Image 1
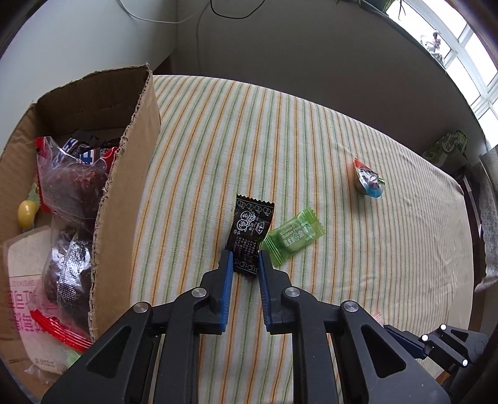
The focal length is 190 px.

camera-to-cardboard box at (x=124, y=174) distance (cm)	8.3
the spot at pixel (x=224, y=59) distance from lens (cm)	45.2
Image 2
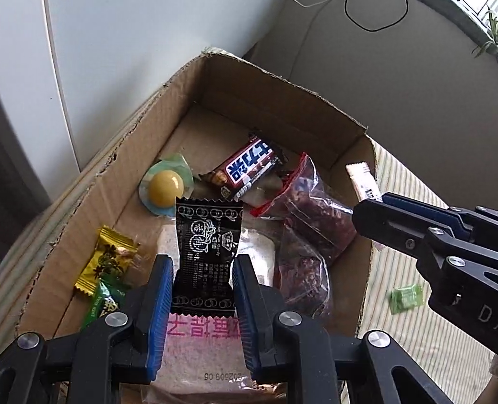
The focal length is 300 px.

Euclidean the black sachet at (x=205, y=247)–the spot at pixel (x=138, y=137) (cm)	9.8
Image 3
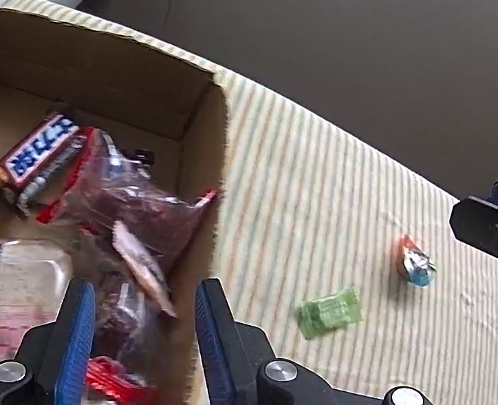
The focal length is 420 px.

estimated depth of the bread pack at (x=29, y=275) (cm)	17.0
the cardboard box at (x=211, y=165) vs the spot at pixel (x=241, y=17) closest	cardboard box at (x=211, y=165)
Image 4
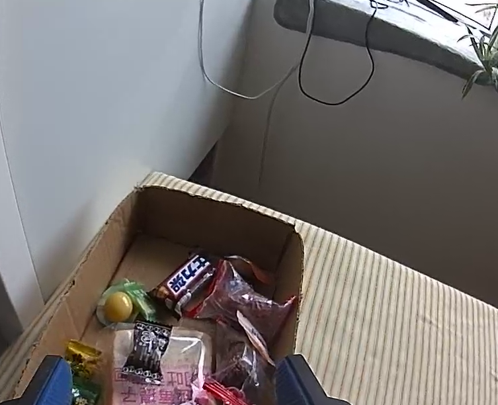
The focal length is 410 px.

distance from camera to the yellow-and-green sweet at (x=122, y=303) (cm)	32.3
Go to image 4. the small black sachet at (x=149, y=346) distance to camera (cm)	26.6
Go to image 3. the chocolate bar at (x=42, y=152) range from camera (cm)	21.0
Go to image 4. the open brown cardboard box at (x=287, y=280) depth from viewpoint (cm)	36.7
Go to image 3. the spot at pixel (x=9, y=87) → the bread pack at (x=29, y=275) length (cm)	14.8
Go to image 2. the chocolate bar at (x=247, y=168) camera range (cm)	22.3
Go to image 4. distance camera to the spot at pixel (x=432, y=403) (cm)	33.6
